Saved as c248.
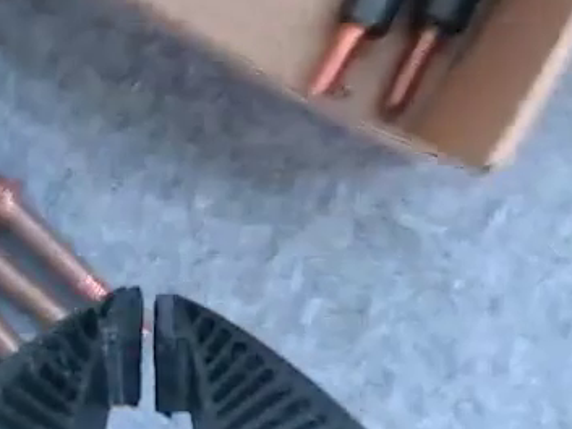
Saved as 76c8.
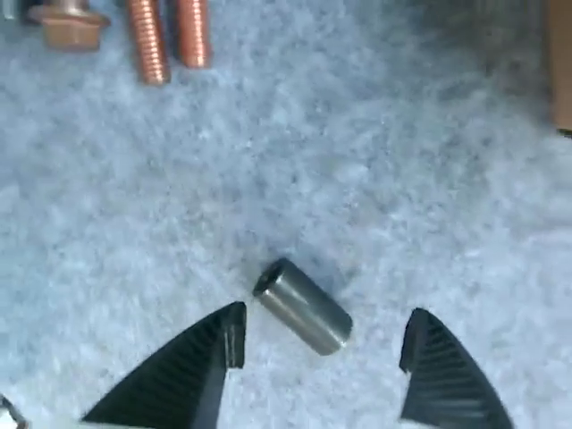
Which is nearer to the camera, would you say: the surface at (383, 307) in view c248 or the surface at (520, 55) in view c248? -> Out of the surface at (383, 307) in view c248 and the surface at (520, 55) in view c248, closest to the camera is the surface at (520, 55) in view c248.
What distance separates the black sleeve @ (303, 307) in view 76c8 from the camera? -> The range from the camera to the black sleeve @ (303, 307) in view 76c8 is 6.1 inches.
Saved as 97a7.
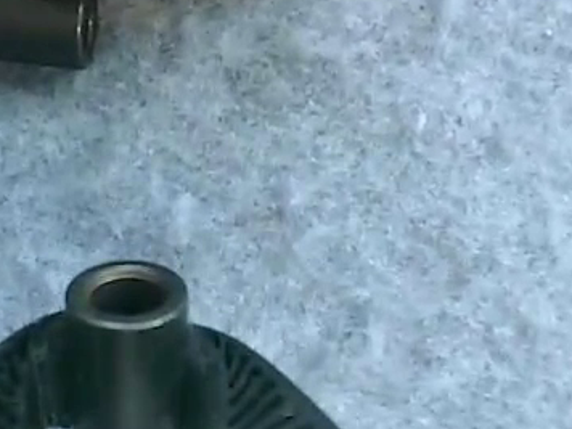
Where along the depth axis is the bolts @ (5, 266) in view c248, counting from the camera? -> The camera is separated from the bolts @ (5, 266) in view c248 by 9.2 inches.
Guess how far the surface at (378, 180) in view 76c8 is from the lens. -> Along the camera's viewing axis, the surface at (378, 180) in view 76c8 is 5.6 inches out.
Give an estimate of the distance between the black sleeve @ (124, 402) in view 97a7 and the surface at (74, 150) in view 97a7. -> A straight line from the black sleeve @ (124, 402) in view 97a7 to the surface at (74, 150) in view 97a7 would be 2.3 inches long.
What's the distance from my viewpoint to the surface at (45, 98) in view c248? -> The camera sees the surface at (45, 98) in view c248 at a depth of 9.3 inches.
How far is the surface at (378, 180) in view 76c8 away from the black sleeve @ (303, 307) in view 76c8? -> The distance of the surface at (378, 180) in view 76c8 from the black sleeve @ (303, 307) in view 76c8 is about 2.2 inches.
